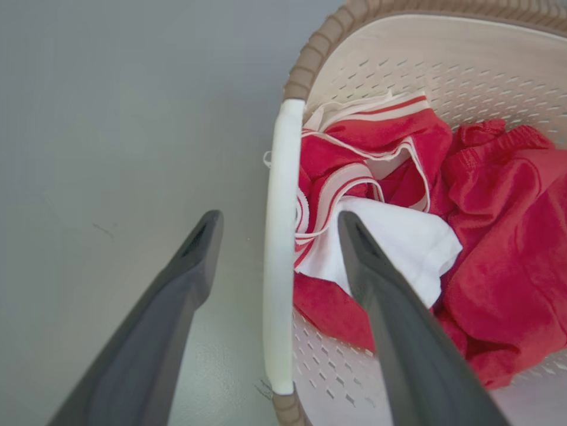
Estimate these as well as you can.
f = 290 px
camera depth of the spot at <384, 173>: 21.3 centimetres
the spot at <472, 387> distance to camera: 5.4 centimetres
d(the spot at <546, 176>, the spot at <384, 173>): 9.4 centimetres
the spot at <357, 154> z-depth: 17.5 centimetres
